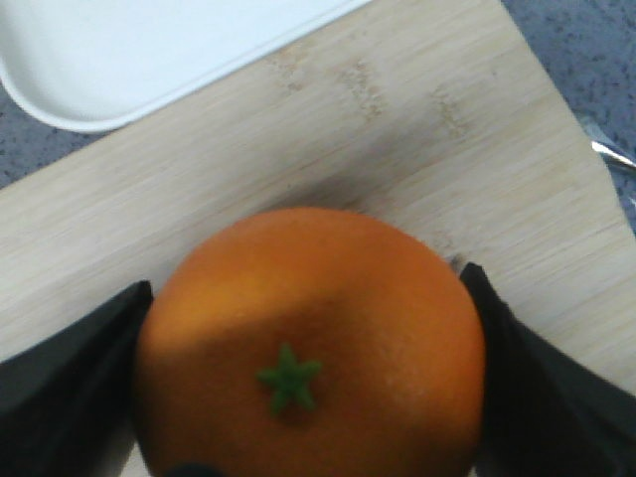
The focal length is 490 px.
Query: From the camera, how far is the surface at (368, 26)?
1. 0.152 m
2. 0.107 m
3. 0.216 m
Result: 1. 0.152 m
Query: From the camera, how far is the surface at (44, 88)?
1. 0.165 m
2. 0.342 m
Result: 1. 0.165 m
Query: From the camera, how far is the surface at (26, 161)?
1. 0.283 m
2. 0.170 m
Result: 2. 0.170 m
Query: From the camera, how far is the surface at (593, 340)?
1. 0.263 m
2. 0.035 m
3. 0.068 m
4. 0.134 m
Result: 4. 0.134 m
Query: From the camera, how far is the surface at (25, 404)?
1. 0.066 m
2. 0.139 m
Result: 1. 0.066 m
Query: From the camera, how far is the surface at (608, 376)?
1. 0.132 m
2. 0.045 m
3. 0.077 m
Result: 1. 0.132 m
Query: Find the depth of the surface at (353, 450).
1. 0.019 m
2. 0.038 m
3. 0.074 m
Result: 3. 0.074 m
